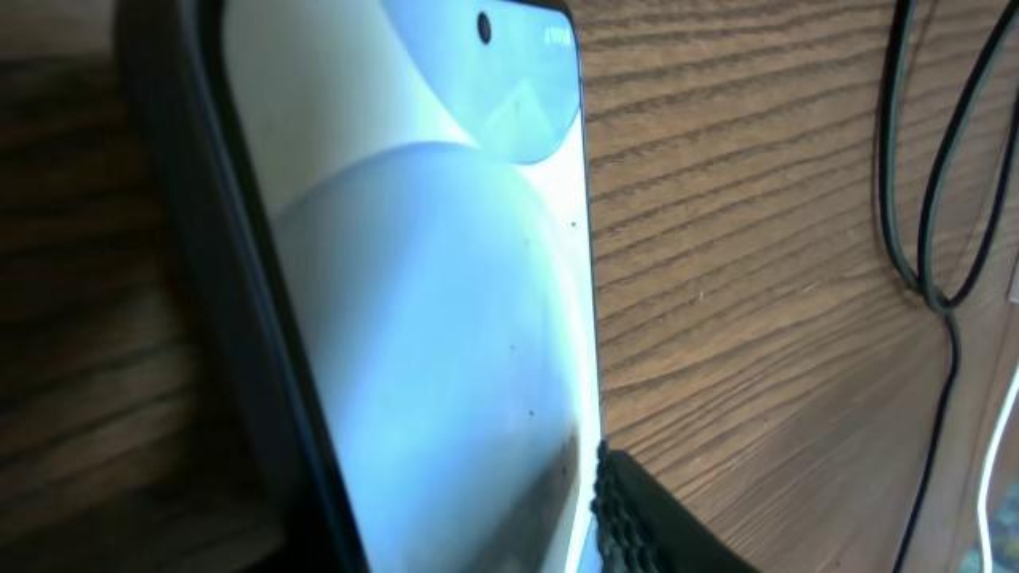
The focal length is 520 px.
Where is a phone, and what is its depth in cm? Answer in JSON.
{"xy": [362, 124], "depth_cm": 6.8}
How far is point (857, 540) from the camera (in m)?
0.296
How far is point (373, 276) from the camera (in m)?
0.072
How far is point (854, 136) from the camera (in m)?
0.176
